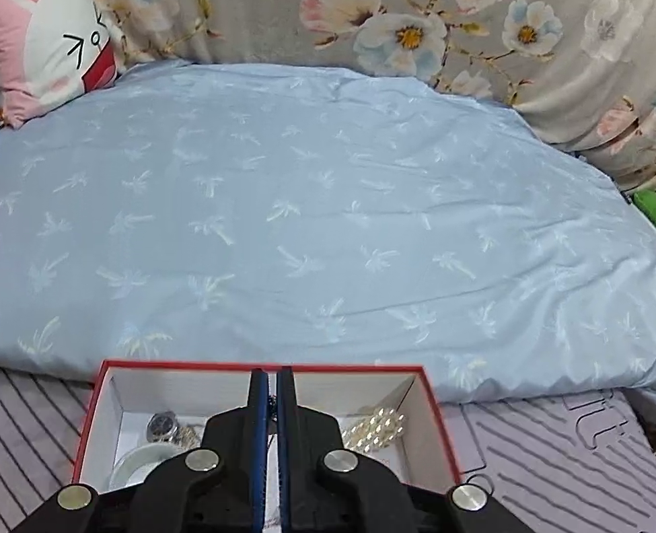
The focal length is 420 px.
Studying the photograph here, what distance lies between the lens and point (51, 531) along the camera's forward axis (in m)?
0.049

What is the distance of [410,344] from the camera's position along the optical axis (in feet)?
1.132

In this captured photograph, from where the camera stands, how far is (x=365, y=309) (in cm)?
36.8

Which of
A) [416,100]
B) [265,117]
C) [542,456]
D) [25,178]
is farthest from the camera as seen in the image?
[416,100]

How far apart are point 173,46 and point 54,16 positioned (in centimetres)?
32.5

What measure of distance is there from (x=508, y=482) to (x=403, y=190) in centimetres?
40.0

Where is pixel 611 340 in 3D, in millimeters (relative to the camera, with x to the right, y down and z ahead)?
(347, 86, 410)

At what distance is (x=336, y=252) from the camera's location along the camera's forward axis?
0.424m

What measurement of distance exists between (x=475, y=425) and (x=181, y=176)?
0.426m

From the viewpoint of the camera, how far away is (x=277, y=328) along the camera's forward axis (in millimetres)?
333

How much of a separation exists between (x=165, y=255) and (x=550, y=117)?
103.4 centimetres

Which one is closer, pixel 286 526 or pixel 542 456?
pixel 286 526

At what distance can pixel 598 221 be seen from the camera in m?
0.685

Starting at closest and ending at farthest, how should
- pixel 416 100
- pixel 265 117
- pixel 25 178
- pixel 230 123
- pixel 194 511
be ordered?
pixel 194 511 → pixel 25 178 → pixel 230 123 → pixel 265 117 → pixel 416 100

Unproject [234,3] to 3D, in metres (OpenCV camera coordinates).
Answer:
(-0.187, -0.584, 0.764)

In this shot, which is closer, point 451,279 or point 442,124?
point 451,279

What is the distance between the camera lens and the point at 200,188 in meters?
0.468

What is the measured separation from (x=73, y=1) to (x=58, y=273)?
632 millimetres

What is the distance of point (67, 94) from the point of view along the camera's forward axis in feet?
2.006

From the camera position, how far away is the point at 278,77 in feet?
2.760

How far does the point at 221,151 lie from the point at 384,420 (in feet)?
1.391

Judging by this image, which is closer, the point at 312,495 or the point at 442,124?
the point at 312,495

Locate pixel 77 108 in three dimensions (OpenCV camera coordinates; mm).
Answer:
(-444, -292, 611)
